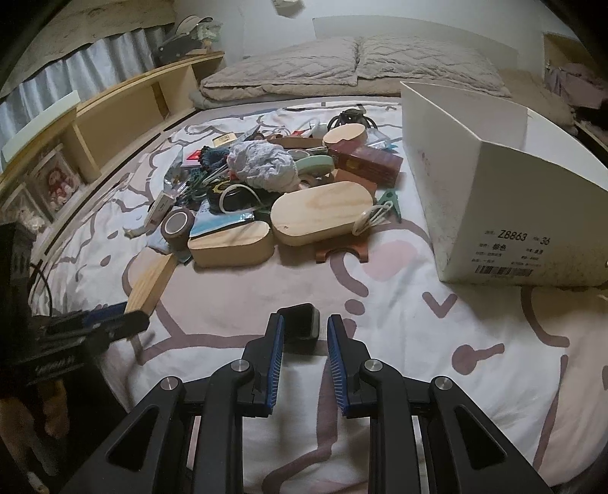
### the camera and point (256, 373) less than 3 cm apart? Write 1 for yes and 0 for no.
0

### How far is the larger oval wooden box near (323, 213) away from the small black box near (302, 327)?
10.2 cm

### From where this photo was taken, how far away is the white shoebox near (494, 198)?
10.0 cm

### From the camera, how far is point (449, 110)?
27.6 cm

